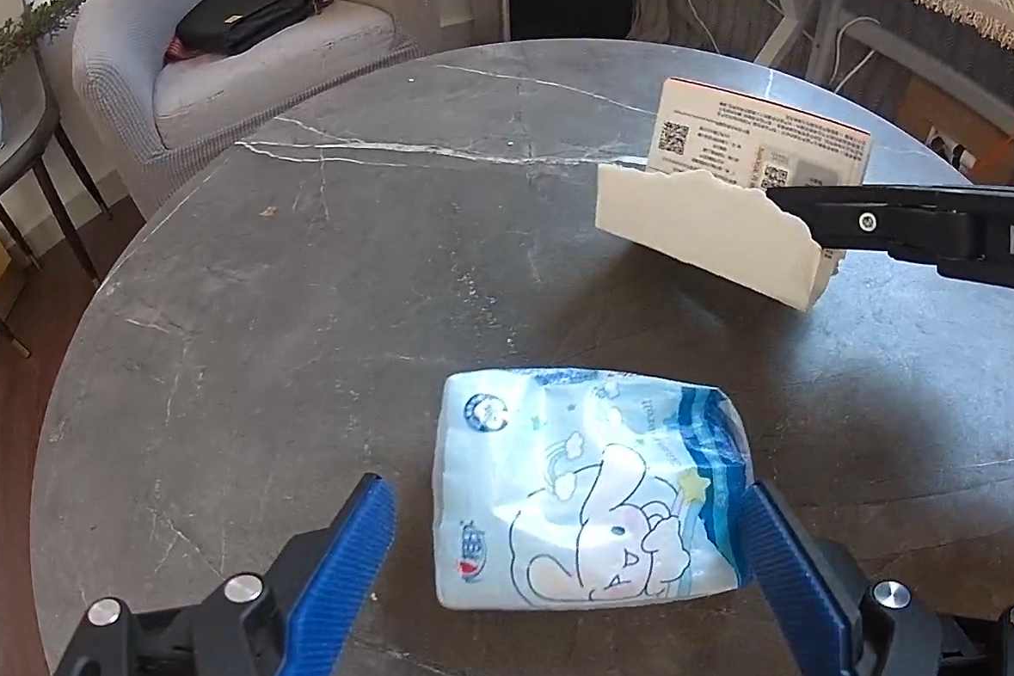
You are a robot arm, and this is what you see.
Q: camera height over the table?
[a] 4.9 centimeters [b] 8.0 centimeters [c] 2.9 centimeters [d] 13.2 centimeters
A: [d] 13.2 centimeters
